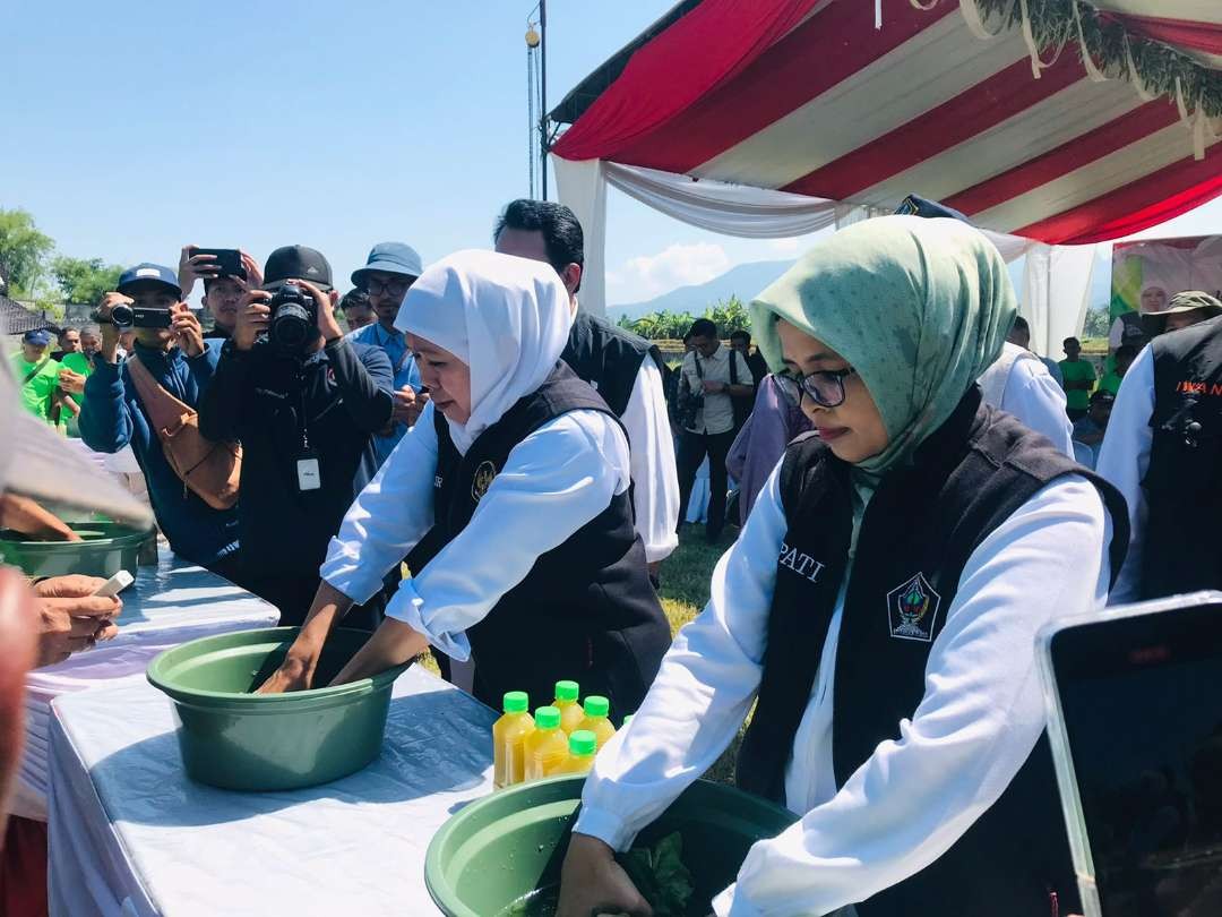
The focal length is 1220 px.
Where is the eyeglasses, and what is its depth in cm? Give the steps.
Pixel: (815, 386)
Endpoints: (777, 384), (843, 386)
Span in the image = √((843 − 777)² + (386 − 384)²) = 66 px
Real span ≈ 9.6 cm
Distance from the camera = focal length × real span ÷ span in the image = 1220 × 9.6 ÷ 66 = 177.5 cm
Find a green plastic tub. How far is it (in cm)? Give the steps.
Pixel: (270, 720)
Endpoints: (148, 678), (385, 725)
Span in the image = √((385 − 148)² + (725 − 678)²) = 242 px
Real span ≈ 40.7 cm
Distance from the camera = focal length × real span ÷ span in the image = 1220 × 40.7 ÷ 242 = 205.2 cm
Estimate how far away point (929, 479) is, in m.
1.73
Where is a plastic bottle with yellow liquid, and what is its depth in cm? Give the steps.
Pixel: (510, 739)
Endpoints: (504, 786), (518, 691)
Span in the image = √((518 − 504)² + (786 − 691)²) = 96 px
Real span ≈ 16.4 cm
Distance from the camera = focal length × real span ÷ span in the image = 1220 × 16.4 ÷ 96 = 208.4 cm
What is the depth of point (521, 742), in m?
2.06
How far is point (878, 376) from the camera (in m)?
1.74
